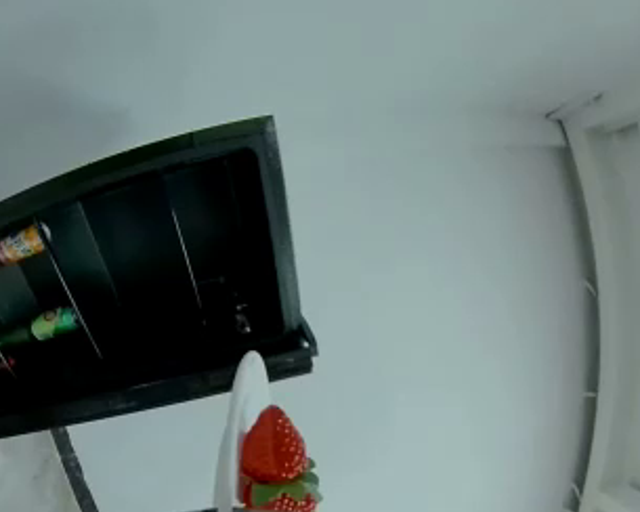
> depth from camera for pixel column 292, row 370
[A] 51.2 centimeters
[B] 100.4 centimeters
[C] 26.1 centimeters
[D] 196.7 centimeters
A
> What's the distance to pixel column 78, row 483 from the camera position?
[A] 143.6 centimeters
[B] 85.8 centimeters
B
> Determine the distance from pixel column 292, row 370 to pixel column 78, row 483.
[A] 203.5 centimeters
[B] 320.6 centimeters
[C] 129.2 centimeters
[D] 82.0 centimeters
C
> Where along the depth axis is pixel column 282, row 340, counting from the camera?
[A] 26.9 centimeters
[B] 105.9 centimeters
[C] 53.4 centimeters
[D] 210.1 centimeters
C
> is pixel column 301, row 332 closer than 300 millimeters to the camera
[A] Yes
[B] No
B
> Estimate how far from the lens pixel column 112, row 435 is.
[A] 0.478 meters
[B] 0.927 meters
B
